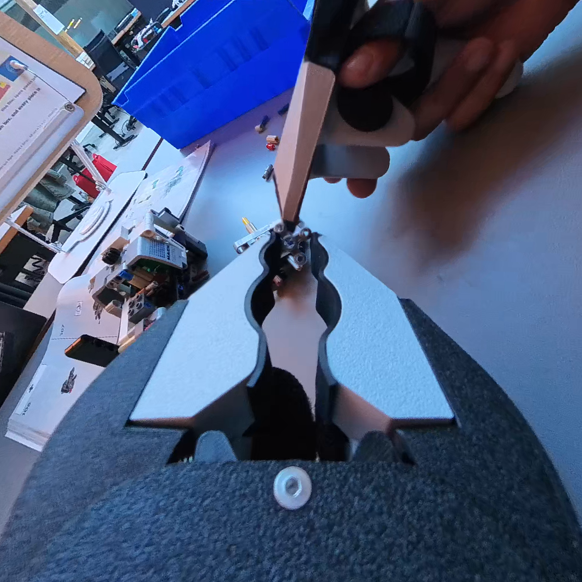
### Please give distance of the booklet at (x=168, y=181) from the blue bin at (x=216, y=73). Answer in mm.
160

### Estimate the camera's range to the spot at pixel (x=232, y=168). Answer in mm.
356

### Is the booklet at (x=168, y=181) less than 300 millimeters from the camera?
No.

### How far off is the grey table at (x=489, y=262) from whoever took this picture? Answer in mm.
148

### Check whether the distance from the camera to the blue bin at (x=216, y=73) is below 200 millimeters.
No.

### How long would a straight line from the grey table at (x=489, y=262) to the spot at pixel (x=481, y=380) be? Answer in mm.
98

### Depth estimate for the spot at pixel (x=372, y=385), please. Answer in mm.
72

### Relative to the spot at pixel (x=269, y=371), how far back does the spot at pixel (x=478, y=286) sit? Answer in mm.
62

